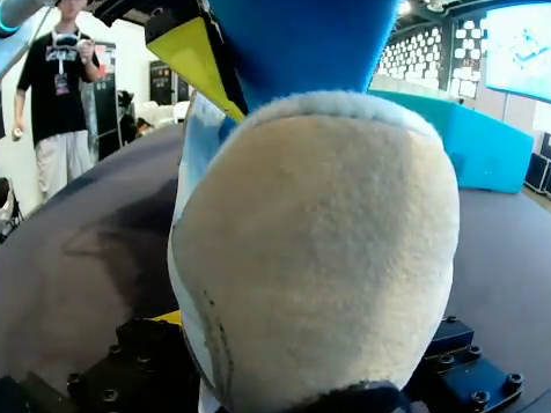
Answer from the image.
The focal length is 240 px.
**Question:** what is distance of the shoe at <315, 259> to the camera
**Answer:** 4.4 cm

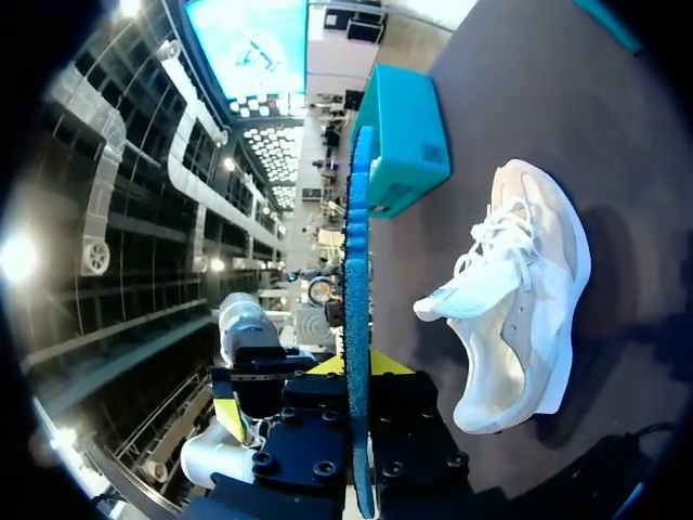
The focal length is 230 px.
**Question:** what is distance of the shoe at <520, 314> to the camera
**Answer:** 13.7 cm

